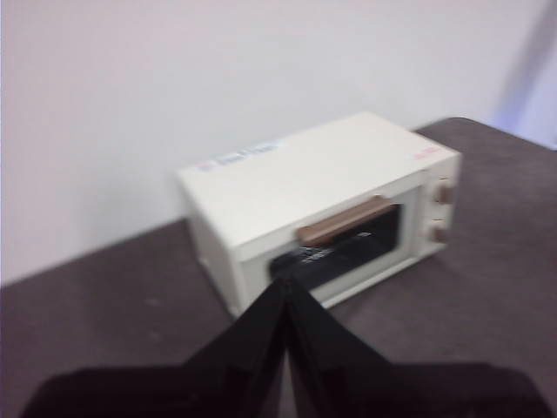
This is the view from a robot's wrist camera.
Input: Tell me which way, left or right, the TCP should go for the oven at x=322, y=204.
Output: Right
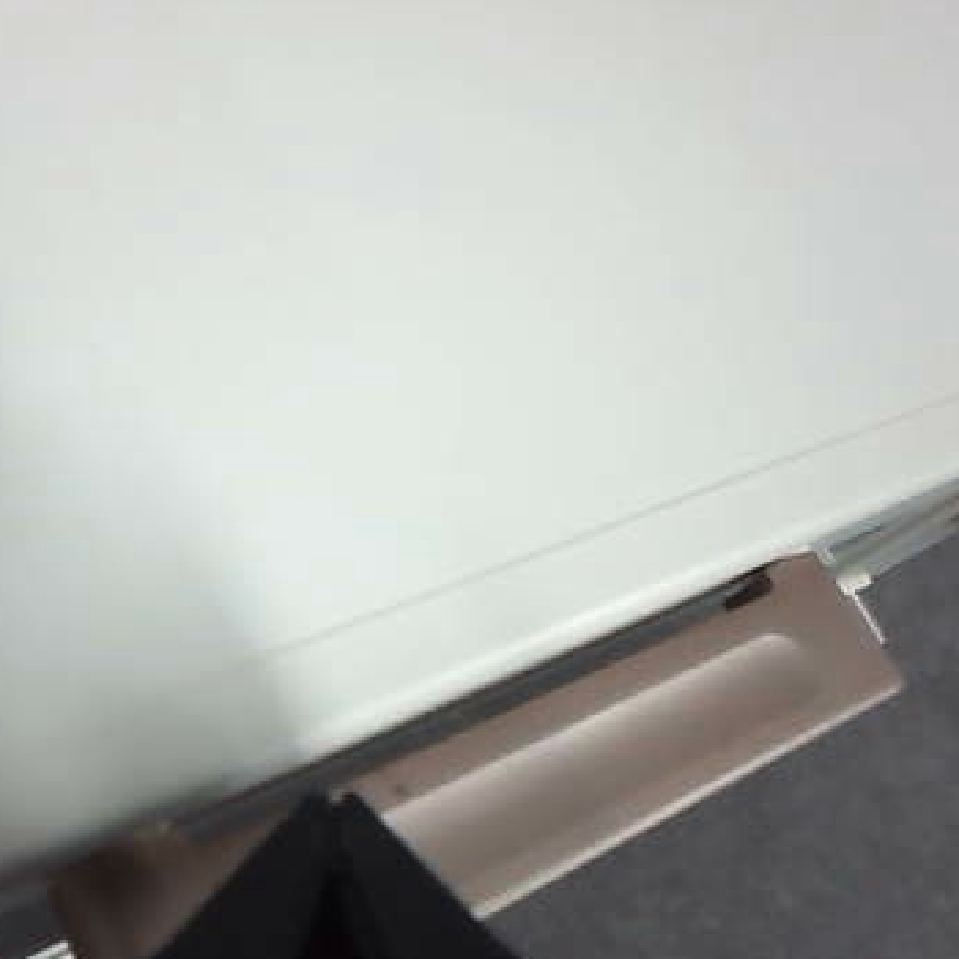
Input: Tell me which way, left or right, the TCP should go for the beige handle at x=639, y=749.
Output: Right
